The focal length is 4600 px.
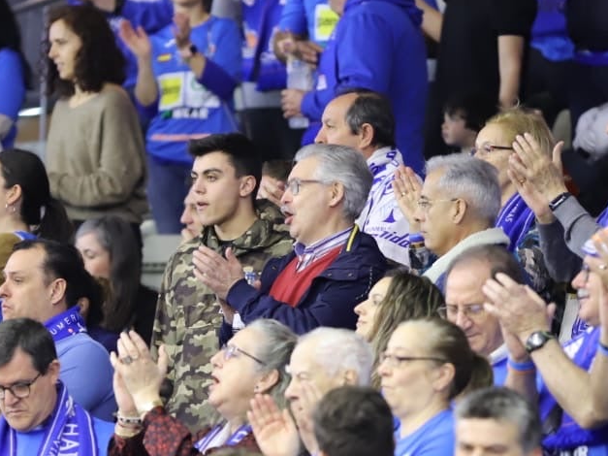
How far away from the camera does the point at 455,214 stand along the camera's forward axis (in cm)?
1389

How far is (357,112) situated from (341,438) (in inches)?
244

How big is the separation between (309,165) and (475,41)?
4814mm

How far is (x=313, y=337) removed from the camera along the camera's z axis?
11.5m

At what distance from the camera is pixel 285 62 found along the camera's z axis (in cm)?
2041

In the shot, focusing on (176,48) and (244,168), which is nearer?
(244,168)

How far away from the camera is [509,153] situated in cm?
1477

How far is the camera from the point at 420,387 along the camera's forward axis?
10981 millimetres

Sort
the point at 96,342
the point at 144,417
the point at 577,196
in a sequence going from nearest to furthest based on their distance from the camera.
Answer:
the point at 144,417
the point at 96,342
the point at 577,196

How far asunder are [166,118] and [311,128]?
1772mm

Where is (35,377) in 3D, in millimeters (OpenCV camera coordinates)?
(-762, 425, 13033)

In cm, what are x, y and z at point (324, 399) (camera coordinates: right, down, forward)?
(5, 38, 1032)

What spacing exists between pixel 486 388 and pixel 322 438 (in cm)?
41

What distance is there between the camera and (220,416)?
43.9 ft

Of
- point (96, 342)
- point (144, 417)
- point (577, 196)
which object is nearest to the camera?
point (144, 417)

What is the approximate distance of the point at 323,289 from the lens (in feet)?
45.8

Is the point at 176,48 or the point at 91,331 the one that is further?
the point at 176,48

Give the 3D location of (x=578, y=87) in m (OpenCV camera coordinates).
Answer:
(1.19, -0.61, 20.04)

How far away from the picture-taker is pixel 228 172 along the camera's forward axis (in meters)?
15.0

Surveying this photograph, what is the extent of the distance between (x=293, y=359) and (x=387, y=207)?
3.99 m

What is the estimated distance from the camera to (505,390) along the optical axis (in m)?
9.76

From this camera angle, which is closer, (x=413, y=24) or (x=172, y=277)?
(x=172, y=277)

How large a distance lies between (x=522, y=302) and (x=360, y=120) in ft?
15.2
